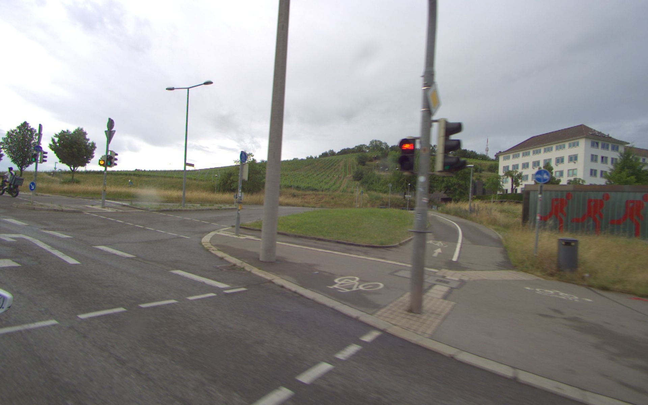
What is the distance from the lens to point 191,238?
11.6m

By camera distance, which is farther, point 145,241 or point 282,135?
point 145,241

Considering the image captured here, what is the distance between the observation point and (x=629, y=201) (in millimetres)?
18523

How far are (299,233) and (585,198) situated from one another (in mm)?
17256

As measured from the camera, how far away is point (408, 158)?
5561 millimetres

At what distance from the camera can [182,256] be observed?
328 inches

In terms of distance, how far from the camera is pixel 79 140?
31898 mm

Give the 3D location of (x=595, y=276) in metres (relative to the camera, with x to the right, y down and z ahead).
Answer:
(7.51, 1.73, 9.24)

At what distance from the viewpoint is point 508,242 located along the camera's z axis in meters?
14.5

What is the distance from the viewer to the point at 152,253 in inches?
319

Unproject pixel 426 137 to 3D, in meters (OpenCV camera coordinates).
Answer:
(1.67, -1.17, 5.49)

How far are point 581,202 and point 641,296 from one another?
13821 mm

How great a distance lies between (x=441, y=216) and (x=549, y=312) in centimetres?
2124

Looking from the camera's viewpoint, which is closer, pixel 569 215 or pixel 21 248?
pixel 21 248

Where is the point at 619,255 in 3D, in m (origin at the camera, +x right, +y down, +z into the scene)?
(9.35, 1.35, 10.59)

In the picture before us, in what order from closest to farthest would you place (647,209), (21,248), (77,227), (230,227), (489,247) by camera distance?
(21,248), (77,227), (489,247), (230,227), (647,209)

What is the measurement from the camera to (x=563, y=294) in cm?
765

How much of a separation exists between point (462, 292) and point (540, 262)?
4647 mm

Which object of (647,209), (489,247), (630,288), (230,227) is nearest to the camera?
(630,288)

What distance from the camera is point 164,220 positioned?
52.3ft

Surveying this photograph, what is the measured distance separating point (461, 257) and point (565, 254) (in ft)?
9.26

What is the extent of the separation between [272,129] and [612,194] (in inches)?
808

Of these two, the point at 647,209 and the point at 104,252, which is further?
the point at 647,209
